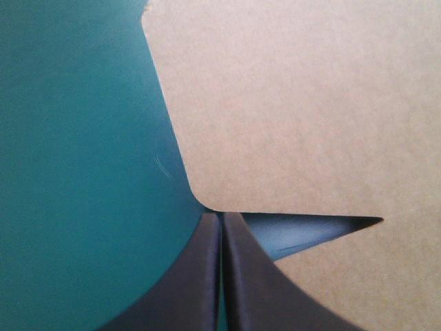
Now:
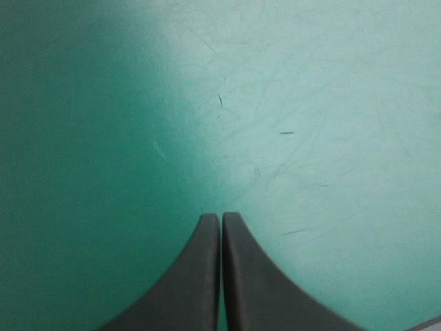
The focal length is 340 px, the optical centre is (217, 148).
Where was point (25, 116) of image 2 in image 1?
[33, 136]
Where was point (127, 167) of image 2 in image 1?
[132, 185]
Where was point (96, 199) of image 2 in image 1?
[103, 216]
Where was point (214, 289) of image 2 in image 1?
on the gripper
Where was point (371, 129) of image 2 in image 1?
[362, 149]
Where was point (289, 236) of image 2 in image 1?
[286, 251]
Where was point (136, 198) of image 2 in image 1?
[142, 215]
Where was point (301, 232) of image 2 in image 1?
[296, 246]
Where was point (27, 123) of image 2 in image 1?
[36, 142]
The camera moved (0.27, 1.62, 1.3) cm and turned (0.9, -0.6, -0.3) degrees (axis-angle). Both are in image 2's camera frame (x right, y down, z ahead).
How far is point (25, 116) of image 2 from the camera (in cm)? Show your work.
In image 1: (33, 136)
Lens distortion: small
Without the rotation = (33, 136) rotated by (-0.9, 0.6, 0.3) degrees = (38, 140)
Parallax in y = 140 − 116 = 24 px
Pixels from centre = 140 − 148 = -8 px
Depth = (focal length × move down − pixels from centre × move ahead) ÷ parallax = (340 × 1.62 − (-8) × 1.3) ÷ 24 = (550.8 − (-10.4)) ÷ 24 = 561.2 ÷ 24 = 23.4 cm
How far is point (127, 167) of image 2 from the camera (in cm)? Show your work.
In image 1: (132, 185)
Lens distortion: small
Without the rotation = (132, 185) rotated by (-0.9, 0.6, 0.3) degrees = (135, 190)
Parallax in y = 190 − 167 = 23 px
Pixels from centre = 190 − 148 = 42 px
Depth = (focal length × move down − pixels from centre × move ahead) ÷ parallax = (340 × 1.62 − 42 × 1.3) ÷ 23 = (550.8 − 54.6) ÷ 23 = 496.2 ÷ 23 = 21.6 cm
